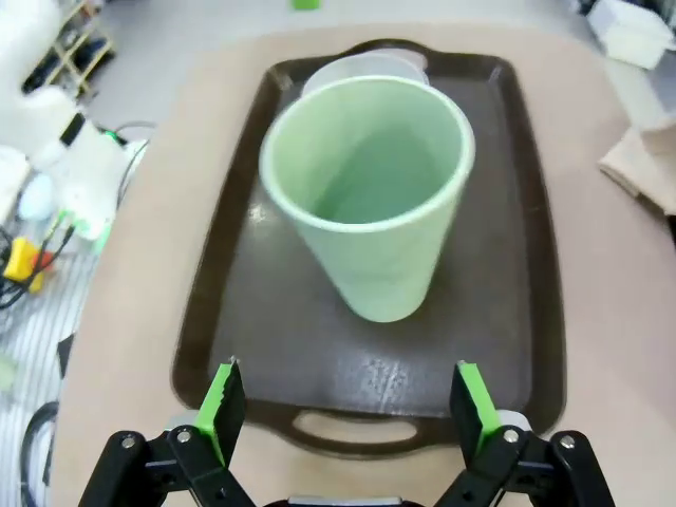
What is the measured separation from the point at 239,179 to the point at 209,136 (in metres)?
0.11

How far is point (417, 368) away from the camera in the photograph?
261mm

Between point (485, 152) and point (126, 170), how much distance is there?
54.4 centimetres

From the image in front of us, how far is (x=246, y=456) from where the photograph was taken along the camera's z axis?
0.840 ft

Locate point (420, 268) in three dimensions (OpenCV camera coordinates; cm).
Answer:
(3.9, 0.3, 18.9)

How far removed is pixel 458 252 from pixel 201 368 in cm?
22.5

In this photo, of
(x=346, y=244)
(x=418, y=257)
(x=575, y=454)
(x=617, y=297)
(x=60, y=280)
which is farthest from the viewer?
(x=60, y=280)

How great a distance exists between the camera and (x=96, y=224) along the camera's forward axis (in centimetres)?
54.4

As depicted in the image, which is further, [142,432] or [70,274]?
[70,274]

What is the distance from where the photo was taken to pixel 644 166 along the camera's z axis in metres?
0.30

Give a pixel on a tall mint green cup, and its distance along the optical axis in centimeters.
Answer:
(370, 202), 25.1 centimeters

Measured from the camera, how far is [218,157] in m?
0.40

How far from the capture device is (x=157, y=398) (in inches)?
11.31

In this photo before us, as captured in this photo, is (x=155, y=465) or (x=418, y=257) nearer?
(x=155, y=465)

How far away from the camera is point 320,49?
0.46 metres

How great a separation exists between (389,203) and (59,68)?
2933mm

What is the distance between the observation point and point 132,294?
0.34 metres

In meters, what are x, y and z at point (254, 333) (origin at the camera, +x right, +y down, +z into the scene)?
(-0.070, 0.055, 0.293)
